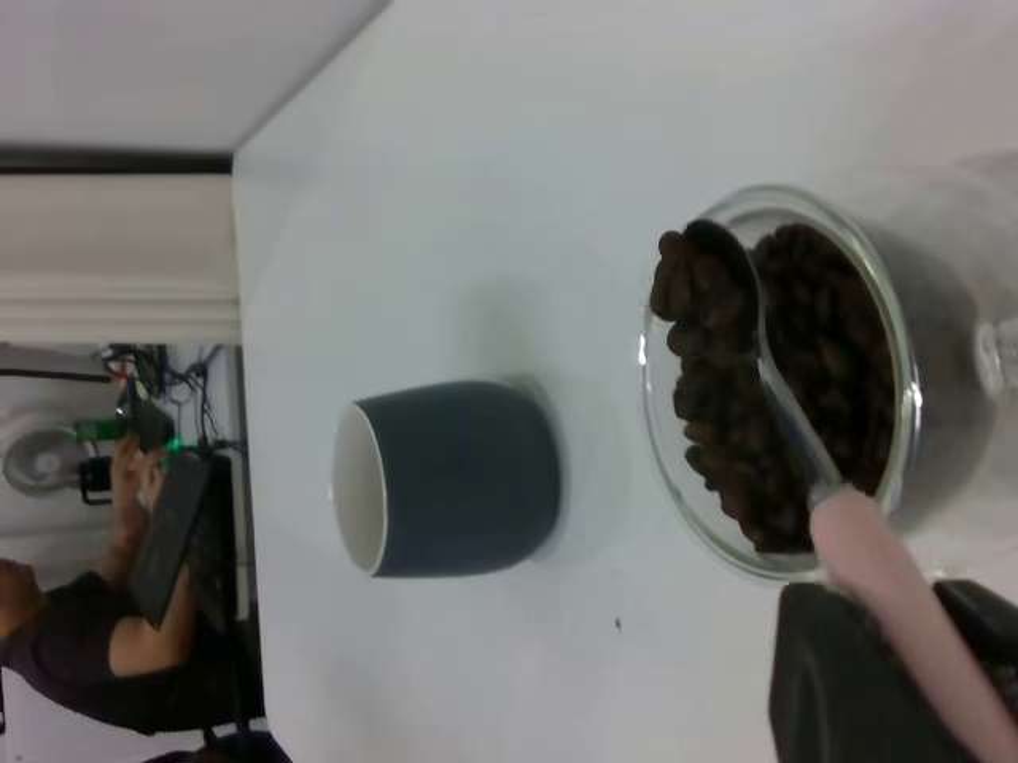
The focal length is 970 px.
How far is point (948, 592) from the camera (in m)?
0.120
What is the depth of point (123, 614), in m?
2.107
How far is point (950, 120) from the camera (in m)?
0.268
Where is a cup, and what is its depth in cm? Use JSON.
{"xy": [447, 480], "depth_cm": 42.1}
